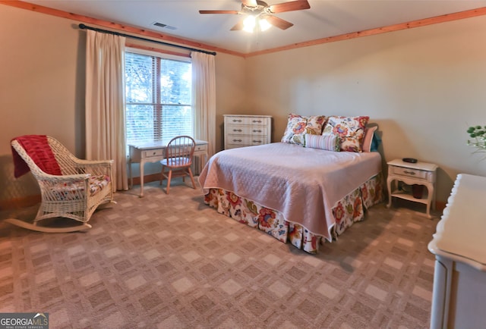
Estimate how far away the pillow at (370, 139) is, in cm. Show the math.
Opposite edges: (373, 125), (364, 152)
Real span ≈ 38.4 cm
Span in the image = √((373 - 364)² + (152 - 125)²) = 28 px
Focal length ≈ 260 px
Depth = focal length · real span / span in the image = 260 · 38.4 / 28 = 356.6 cm
